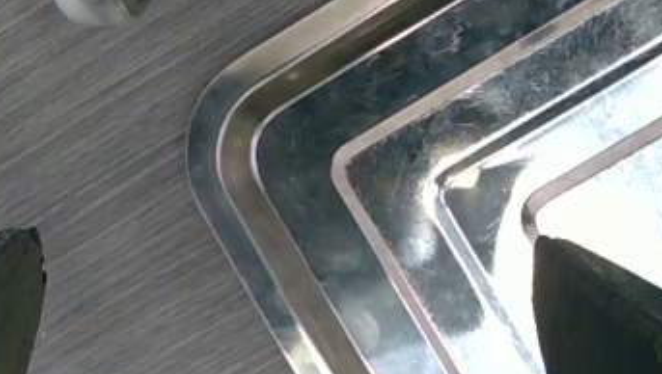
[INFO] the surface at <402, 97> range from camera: 10.6 inches.
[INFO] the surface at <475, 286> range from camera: 10.6 inches.
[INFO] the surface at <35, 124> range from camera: 11.0 inches.
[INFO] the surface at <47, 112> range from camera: 11.0 inches.
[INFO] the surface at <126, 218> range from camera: 11.0 inches.
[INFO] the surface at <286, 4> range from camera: 10.7 inches.
